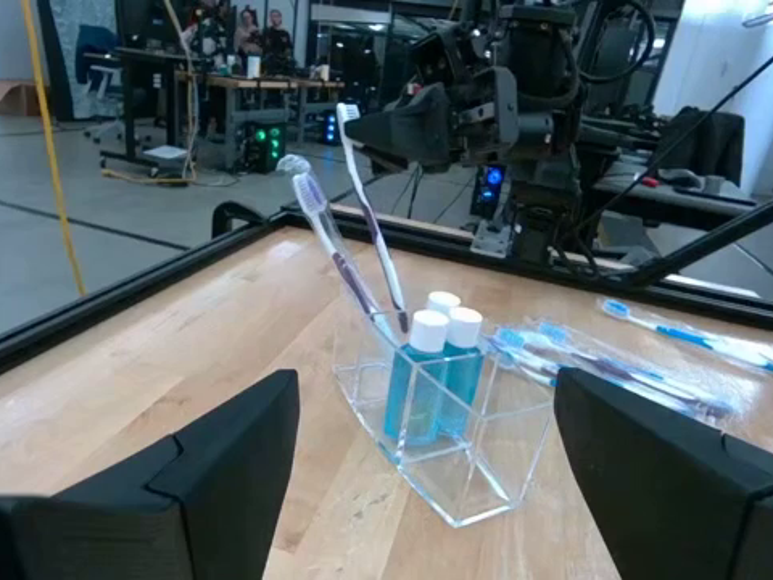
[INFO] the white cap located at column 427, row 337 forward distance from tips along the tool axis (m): 0.20
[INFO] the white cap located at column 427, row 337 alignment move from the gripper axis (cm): right: 2, down: 8
